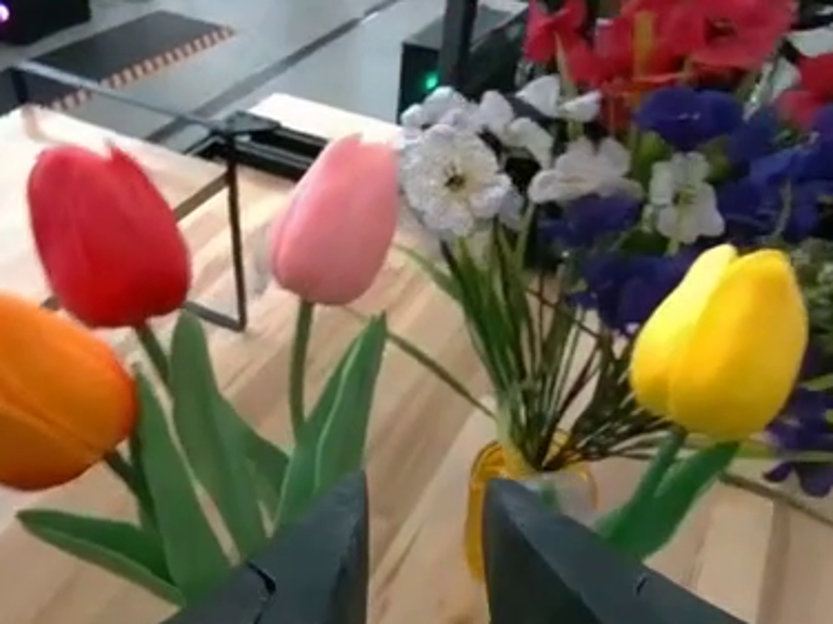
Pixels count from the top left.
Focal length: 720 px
Q: If this photo were printed on thin paper and held up to a light, would the yellow tulip near x=723, y=338 look to the right or left of the red tulip near x=109, y=240 when seen from the back?
A: left
Q: From which side of the photo should a sideways-moving cover start so that the yellow tulip near x=723, y=338 stays visible longer than the red tulip near x=109, y=240, right or left?
A: left
